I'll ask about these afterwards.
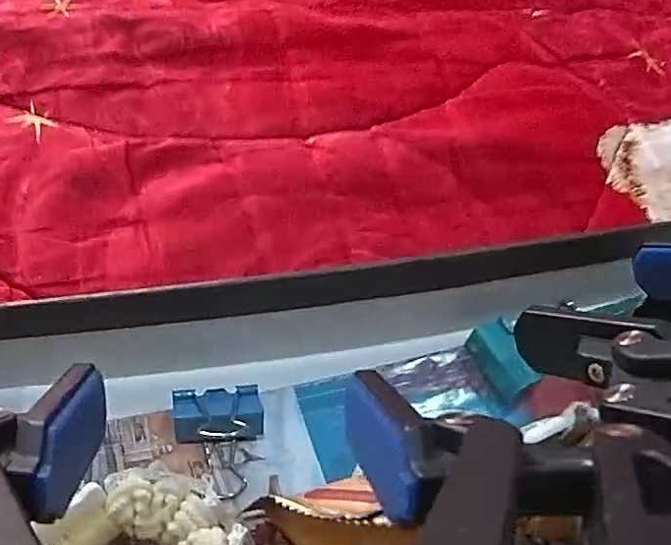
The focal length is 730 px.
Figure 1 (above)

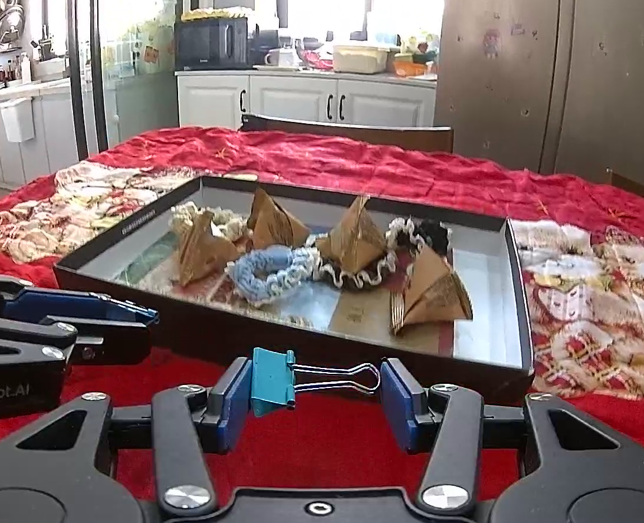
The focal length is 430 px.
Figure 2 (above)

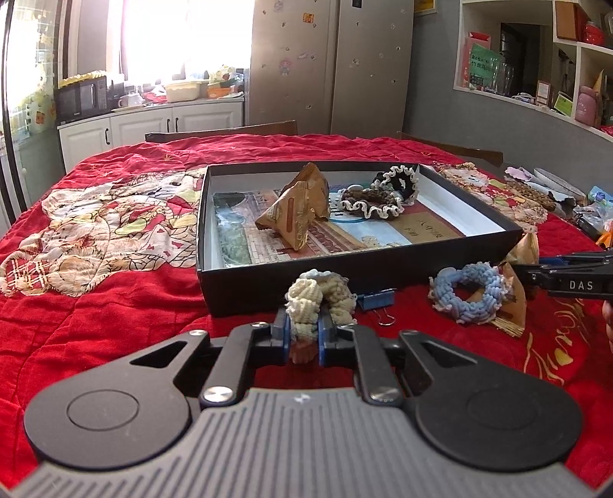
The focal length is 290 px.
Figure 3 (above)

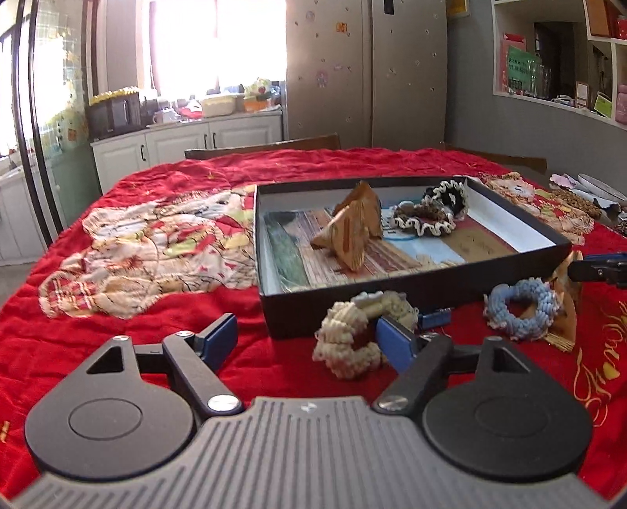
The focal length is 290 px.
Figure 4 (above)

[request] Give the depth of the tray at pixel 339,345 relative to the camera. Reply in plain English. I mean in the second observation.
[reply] Depth: 0.219 metres.
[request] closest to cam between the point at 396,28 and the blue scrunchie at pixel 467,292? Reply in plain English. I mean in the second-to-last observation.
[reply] That's the blue scrunchie at pixel 467,292.
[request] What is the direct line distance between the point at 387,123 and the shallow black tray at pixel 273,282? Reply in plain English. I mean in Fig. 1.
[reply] Looks like 0.141 metres.
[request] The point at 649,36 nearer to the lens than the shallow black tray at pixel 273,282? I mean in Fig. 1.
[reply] No
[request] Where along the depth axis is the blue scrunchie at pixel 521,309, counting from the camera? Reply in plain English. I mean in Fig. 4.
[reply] Depth: 0.195 metres.
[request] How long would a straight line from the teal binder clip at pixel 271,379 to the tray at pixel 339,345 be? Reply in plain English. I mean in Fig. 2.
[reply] roughly 0.088 metres
